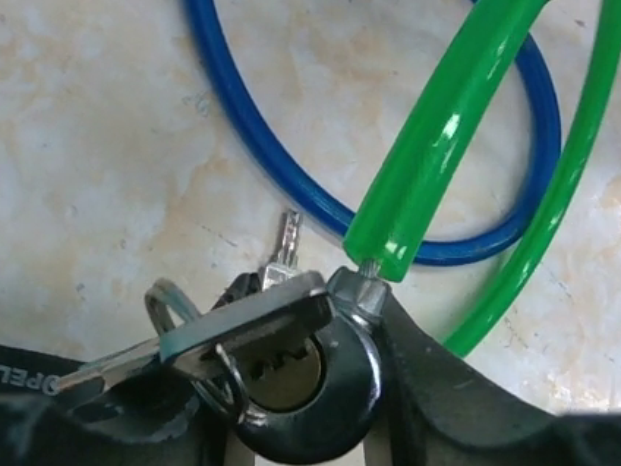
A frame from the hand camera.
The surface at (161, 157) vs the surface at (9, 302): is the first one farther from the camera? True or false?
=> true
Which one is closer to the lens, the surface at (444, 384) or the surface at (331, 13), in this image? Reply in plain English.
=> Depth-wise, of the surface at (444, 384) and the surface at (331, 13), the nearer is the surface at (444, 384).
Camera distance of the surface at (409, 397) (cm)? A rough figure will do. Reply in plain English.
=> The distance between the lens and the surface at (409, 397) is 8 cm.
